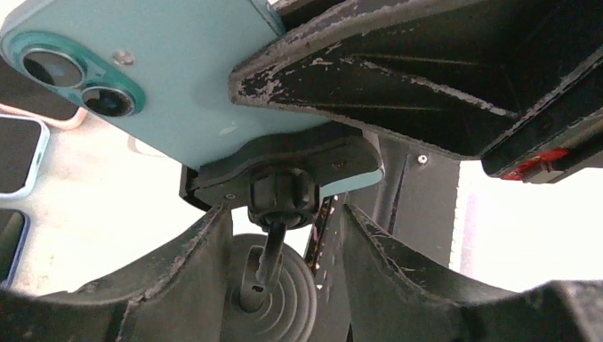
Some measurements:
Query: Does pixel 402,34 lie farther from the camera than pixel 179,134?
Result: no
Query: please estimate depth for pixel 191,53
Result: 104 mm
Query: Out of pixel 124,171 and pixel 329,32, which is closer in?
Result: pixel 329,32
